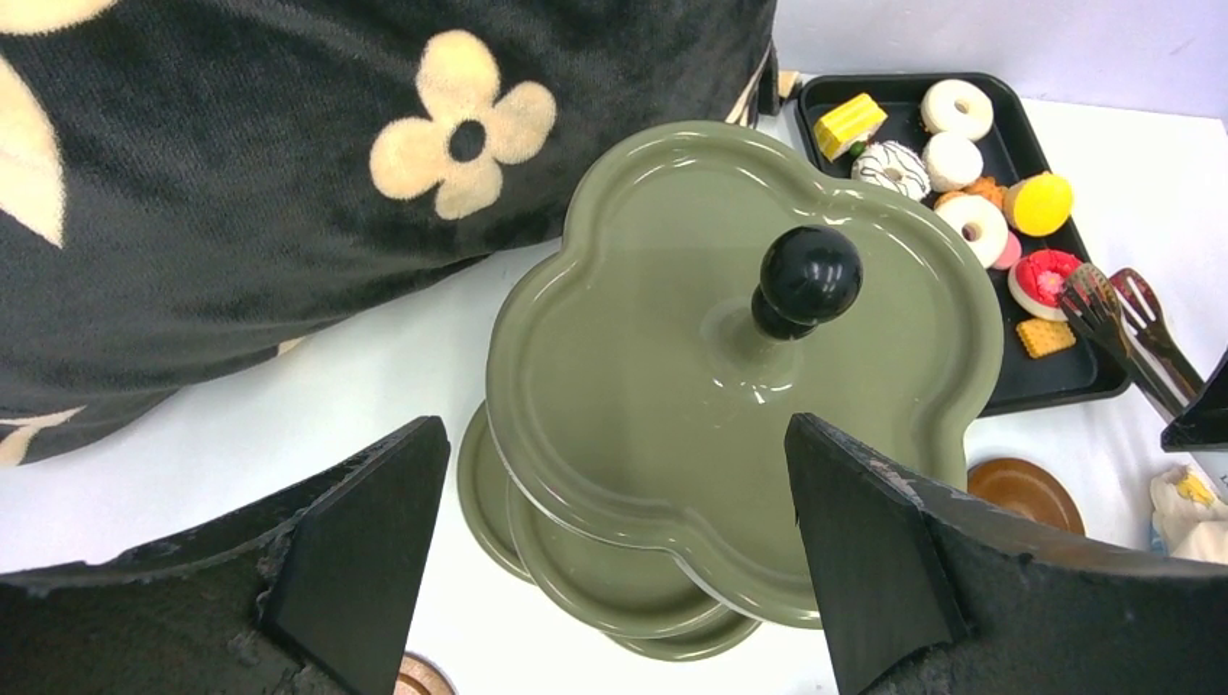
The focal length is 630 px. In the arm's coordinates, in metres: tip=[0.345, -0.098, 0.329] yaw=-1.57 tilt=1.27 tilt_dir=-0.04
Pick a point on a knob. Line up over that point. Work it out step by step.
Knob: at (807, 288)
Spot straight below the gripper: (590, 481)
Gap right in the image ≈ 0.056 m
Gap up in the image ≈ 0.043 m
Image right, in the arm's axes = (cos(yaw), sin(yaw)) = (cos(-1.57), sin(-1.57)) = (0.001, -1.000)
Image up, in the arm's axes = (-sin(yaw), cos(yaw)) = (1.000, 0.001)
Move = gap right × image right + gap up × image up = 0.056 × (0.001, -1.000) + 0.043 × (1.000, 0.001) = (0.043, -0.056) m
Target = tip + move = (0.345, -0.098) + (0.043, -0.056) = (0.388, -0.154) m
Distance to move = √(0.043² + (-0.056)²) = 0.071 m
Lined up to begin with (within 0.02 m)? 0.071 ≥ 0.02, so no
